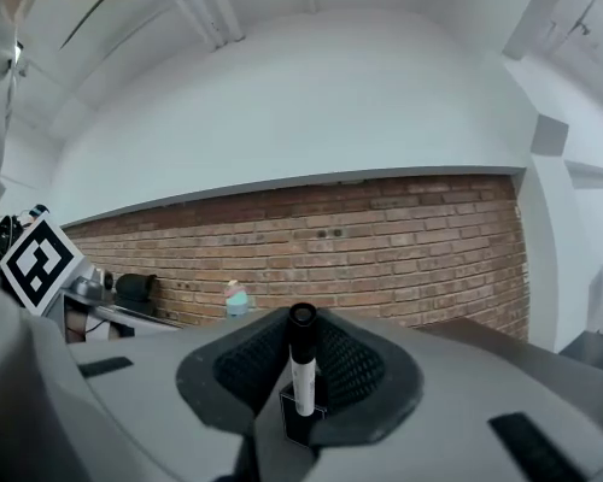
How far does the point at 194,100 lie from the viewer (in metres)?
0.886

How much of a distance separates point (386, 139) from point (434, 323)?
0.827m

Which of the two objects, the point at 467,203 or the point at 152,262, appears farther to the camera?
the point at 152,262

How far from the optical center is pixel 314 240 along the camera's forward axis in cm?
81.0

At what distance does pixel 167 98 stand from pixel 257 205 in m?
1.211

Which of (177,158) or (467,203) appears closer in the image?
(467,203)

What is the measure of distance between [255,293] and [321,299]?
0.306 meters

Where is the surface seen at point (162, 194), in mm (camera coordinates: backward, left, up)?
(-838, 761, 236)

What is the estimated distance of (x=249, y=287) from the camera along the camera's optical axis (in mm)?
842

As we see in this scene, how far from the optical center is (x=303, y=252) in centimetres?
81.3

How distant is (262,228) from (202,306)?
0.528 m

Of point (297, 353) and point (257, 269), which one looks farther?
point (257, 269)

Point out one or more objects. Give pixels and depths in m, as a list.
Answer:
- black cap (303, 335): 0.107 m

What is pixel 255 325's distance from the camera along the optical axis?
8.9cm

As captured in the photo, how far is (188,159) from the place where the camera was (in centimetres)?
82.7

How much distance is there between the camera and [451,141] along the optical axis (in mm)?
601

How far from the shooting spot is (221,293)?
0.866 m

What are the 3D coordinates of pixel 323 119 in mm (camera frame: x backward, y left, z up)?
(-716, -100, 547)
